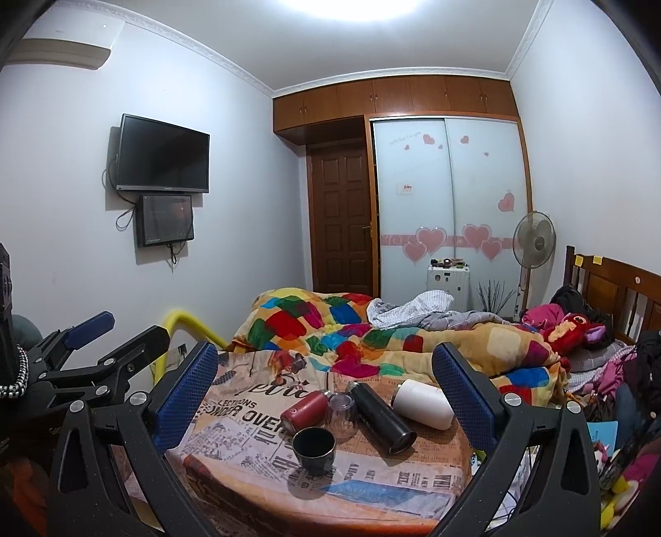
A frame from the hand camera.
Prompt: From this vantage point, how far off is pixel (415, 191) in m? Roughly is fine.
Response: Around 2.1 m.

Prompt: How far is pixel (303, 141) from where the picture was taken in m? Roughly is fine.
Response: Around 2.9 m.

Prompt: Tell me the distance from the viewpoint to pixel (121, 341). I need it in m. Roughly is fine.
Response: Around 1.0 m.

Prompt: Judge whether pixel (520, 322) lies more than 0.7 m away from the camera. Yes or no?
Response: Yes.

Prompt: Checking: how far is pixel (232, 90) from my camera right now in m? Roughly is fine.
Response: Around 1.7 m.

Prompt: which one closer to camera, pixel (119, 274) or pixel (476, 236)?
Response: Pixel (119, 274).

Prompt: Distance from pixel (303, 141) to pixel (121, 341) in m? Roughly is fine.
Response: Around 2.9 m.

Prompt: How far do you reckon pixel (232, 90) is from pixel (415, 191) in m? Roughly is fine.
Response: Around 1.9 m.

